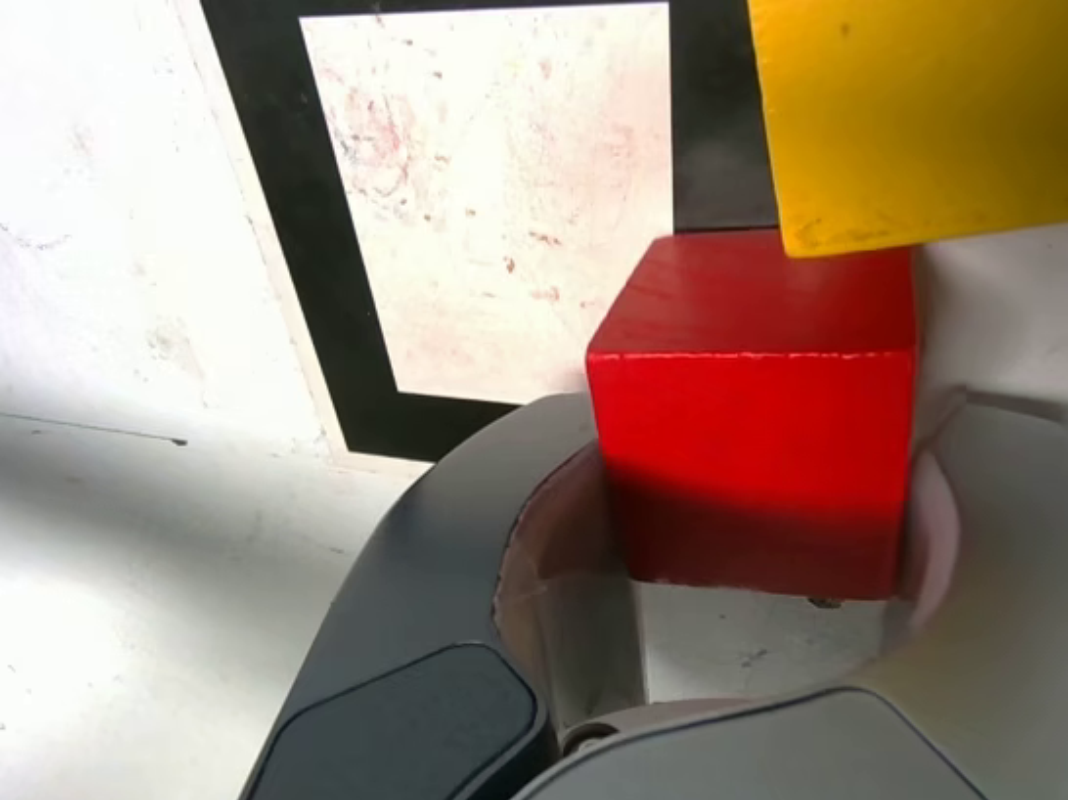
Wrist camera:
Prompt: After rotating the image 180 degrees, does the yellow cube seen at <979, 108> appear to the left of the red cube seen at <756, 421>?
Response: Yes.

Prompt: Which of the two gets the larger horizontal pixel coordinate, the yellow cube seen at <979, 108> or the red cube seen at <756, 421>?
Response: The yellow cube.

